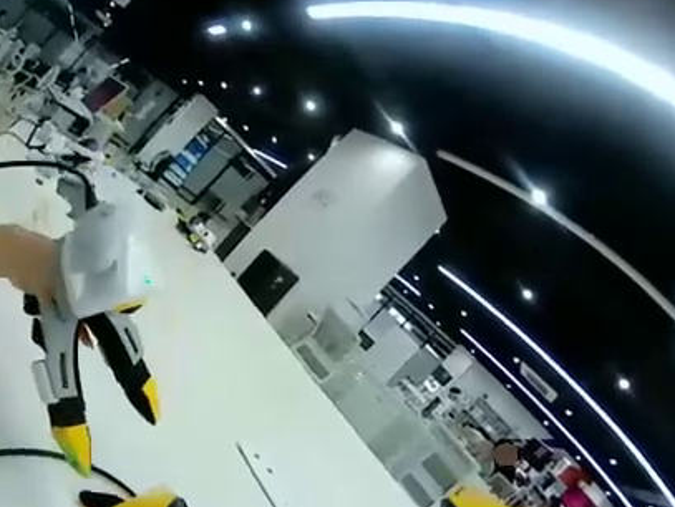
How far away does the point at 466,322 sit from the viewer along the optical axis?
5.284 m

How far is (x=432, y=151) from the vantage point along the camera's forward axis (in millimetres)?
3511

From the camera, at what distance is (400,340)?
2489 mm

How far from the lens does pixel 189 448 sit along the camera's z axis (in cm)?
37.7

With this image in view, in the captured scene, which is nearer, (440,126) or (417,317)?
(440,126)

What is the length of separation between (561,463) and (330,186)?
5687 mm

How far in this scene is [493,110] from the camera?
2582 mm

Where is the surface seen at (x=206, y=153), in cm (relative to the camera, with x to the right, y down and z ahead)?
(-184.7, -154.2, 473.2)

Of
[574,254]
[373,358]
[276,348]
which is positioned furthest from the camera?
[574,254]

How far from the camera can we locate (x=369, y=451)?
914mm

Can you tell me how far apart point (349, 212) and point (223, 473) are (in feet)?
9.951

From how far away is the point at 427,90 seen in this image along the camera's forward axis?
115.71 inches

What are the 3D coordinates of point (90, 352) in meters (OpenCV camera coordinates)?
(-0.336, 0.118, 0.375)

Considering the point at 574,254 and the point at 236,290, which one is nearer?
the point at 236,290

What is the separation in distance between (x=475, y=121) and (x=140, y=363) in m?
3.206

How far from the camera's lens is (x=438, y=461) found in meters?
1.887

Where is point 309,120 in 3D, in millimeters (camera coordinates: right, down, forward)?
(-347, -1857, 4562)

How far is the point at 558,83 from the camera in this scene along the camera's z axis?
1918 mm

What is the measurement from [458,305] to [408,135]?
291.8 cm

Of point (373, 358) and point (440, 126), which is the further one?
point (440, 126)

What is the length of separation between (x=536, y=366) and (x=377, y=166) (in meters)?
3.824

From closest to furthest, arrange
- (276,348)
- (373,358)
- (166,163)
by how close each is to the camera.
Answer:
(276,348), (373,358), (166,163)

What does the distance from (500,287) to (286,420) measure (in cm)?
442.5
